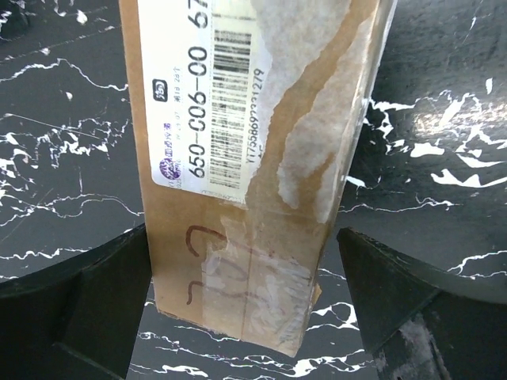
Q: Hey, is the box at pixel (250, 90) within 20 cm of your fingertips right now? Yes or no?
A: Yes
